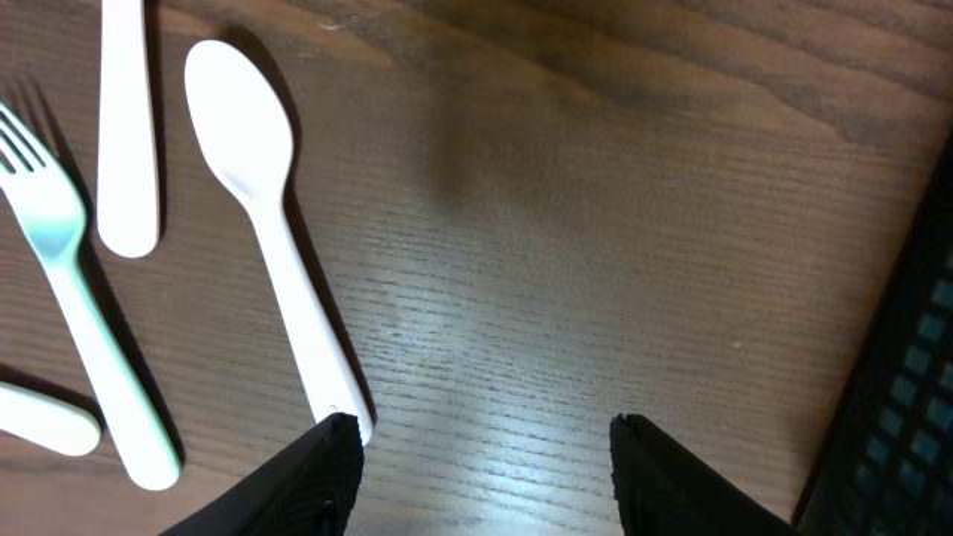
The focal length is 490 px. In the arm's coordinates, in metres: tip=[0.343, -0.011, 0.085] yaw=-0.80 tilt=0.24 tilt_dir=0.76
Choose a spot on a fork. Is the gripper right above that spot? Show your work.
Fork: pixel (37, 186)
Spot straight below the gripper: (477, 301)
Offset right in the picture ≈ -0.163 m
Offset up in the picture ≈ 0.044 m
Picture right, in the arm's axes = (cos(yaw), sin(yaw)) = (cos(-0.80), sin(-0.80)) = (0.697, -0.717)
Picture up, in the arm's axes = (-sin(yaw), cos(yaw)) = (0.717, 0.697)
Move = offset right × picture right + offset up × picture up = -0.163 × (0.697, -0.717) + 0.044 × (0.717, 0.697) = (-0.082, 0.148) m
Target = tip + move = (0.343, -0.011) + (-0.082, 0.148) = (0.261, 0.137) m
Length of the move = √((-0.082)² + 0.148²) = 0.169 m
Lined up (within 0.02 m)? 0.169 ≥ 0.02, so no
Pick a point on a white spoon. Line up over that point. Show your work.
White spoon: pixel (48, 422)
Spot straight below the gripper: (477, 301)
Offset right in the picture ≈ -0.180 m
Offset up in the picture ≈ -0.053 m
Picture right, in the arm's axes = (cos(yaw), sin(yaw)) = (cos(-0.80), sin(-0.80)) = (0.697, -0.717)
Picture up, in the arm's axes = (-sin(yaw), cos(yaw)) = (0.717, 0.697)
Move = offset right × picture right + offset up × picture up = -0.180 × (0.697, -0.717) + (-0.053) × (0.717, 0.697) = (-0.163, 0.092) m
Target = tip + move = (0.343, -0.011) + (-0.163, 0.092) = (0.180, 0.081) m
Length of the move = √((-0.163)² + 0.092²) = 0.187 m
Already lined up (within 0.02 m)? 0.187 ≥ 0.02, so no
